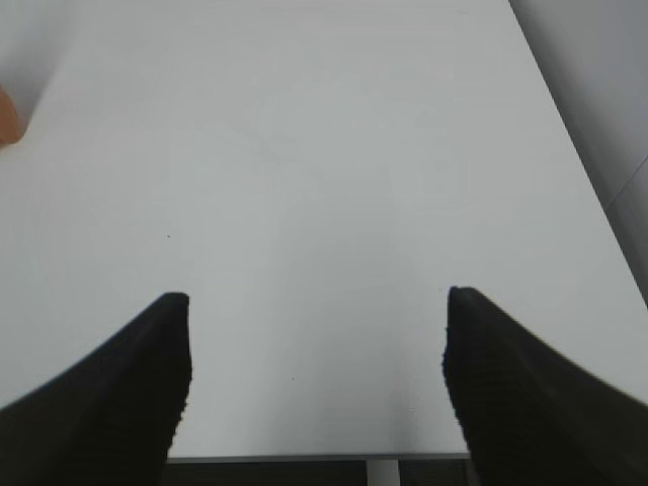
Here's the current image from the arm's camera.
From where this photo was taken, how far away is the point at x=147, y=351?
Answer:
around 92 mm
Given the plain white table at pixel x=324, y=151 and the point at x=365, y=248, return the one farther from the camera.
Answer:
the plain white table at pixel x=324, y=151
Judging by depth only, is the point at x=342, y=143 nearer to the viewer than the point at x=494, y=74? True or false?
Answer:
true
i need the depth for the point at x=264, y=227
Answer:
around 413 mm
Estimate the real-world distance between the point at x=365, y=248 and the point at x=310, y=217.
Answer:
around 55 mm
Estimate the camera's range to the point at x=194, y=215.
Answer:
around 417 mm
What's the as-the-crow-flies distance from the plain white table at pixel x=324, y=151 to the point at x=264, y=227?
Answer:
around 104 mm
